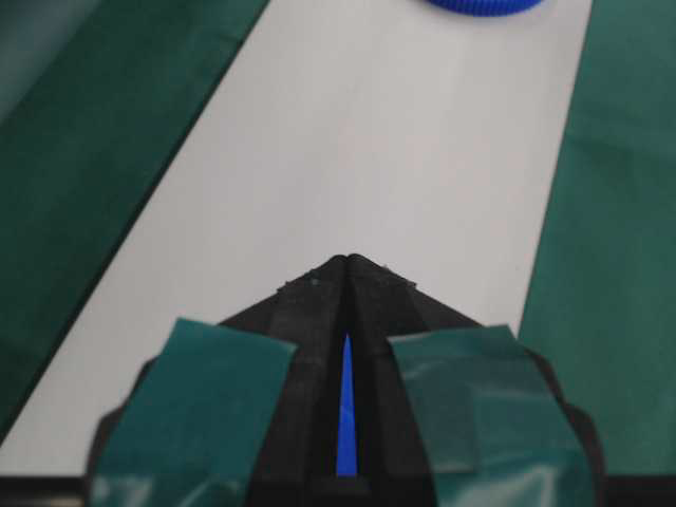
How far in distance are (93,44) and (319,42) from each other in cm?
15.2

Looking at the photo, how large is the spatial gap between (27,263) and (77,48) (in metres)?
0.17

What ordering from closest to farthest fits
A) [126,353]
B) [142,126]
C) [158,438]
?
[158,438]
[126,353]
[142,126]

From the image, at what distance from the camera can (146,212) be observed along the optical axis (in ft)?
1.23

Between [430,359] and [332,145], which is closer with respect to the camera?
[430,359]

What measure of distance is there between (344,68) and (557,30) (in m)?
0.16

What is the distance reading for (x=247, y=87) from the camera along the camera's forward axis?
431 millimetres

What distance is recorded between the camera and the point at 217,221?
0.37m

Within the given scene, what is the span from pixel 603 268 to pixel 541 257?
35mm

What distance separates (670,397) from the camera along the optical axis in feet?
1.08

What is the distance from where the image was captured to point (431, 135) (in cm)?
41.2

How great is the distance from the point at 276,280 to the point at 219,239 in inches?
1.60

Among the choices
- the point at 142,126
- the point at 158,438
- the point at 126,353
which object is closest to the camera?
the point at 158,438

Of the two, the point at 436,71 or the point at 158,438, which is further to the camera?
the point at 436,71

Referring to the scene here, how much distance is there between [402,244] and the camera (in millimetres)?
368

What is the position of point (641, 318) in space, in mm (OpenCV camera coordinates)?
(166, 37, 353)

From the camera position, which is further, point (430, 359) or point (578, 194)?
point (578, 194)

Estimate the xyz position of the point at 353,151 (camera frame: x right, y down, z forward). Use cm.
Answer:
(1.6, -5.8, 40.3)

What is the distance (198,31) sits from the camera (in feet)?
1.51

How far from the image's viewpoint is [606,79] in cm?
44.8

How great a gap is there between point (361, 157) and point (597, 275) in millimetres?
148

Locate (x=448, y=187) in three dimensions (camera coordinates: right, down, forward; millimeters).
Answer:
(71, -36, 391)

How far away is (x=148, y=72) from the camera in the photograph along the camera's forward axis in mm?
438
